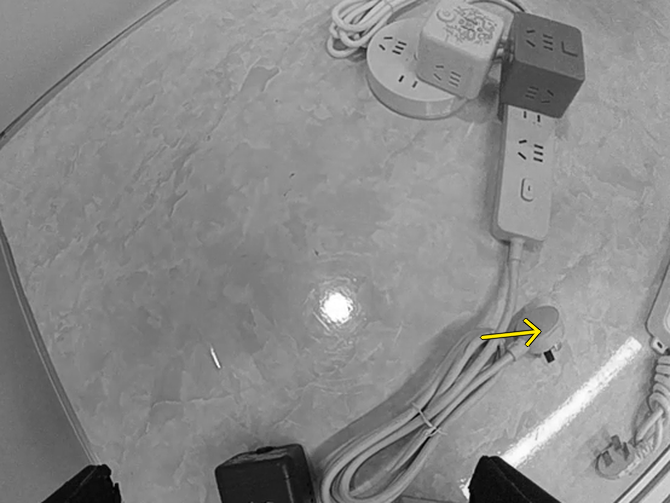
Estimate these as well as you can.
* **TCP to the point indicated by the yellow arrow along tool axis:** 16.0 centimetres
